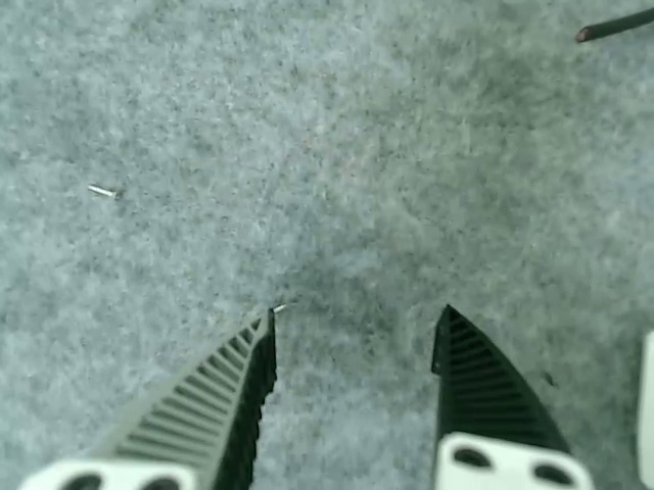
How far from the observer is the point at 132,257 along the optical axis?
12.2 cm

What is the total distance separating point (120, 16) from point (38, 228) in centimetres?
5.8

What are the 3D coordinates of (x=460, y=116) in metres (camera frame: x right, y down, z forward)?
(0.036, -0.034, 0.121)

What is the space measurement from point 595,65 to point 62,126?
5.45 inches

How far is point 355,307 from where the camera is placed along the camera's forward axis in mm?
125

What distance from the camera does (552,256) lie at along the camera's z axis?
127 millimetres

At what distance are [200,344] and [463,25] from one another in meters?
0.11

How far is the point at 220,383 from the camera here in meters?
0.09

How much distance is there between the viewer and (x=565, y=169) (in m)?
0.12

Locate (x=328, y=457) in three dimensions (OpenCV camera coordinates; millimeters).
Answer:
(1, 58, 128)

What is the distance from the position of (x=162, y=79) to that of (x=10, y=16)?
4.1 centimetres

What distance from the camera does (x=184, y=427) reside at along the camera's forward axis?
76 millimetres

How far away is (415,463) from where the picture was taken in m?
0.13

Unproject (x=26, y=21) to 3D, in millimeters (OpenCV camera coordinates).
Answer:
(-75, -57, 115)

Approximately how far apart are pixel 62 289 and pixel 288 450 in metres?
0.07

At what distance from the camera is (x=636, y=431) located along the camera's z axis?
0.443ft

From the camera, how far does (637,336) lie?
13.1cm
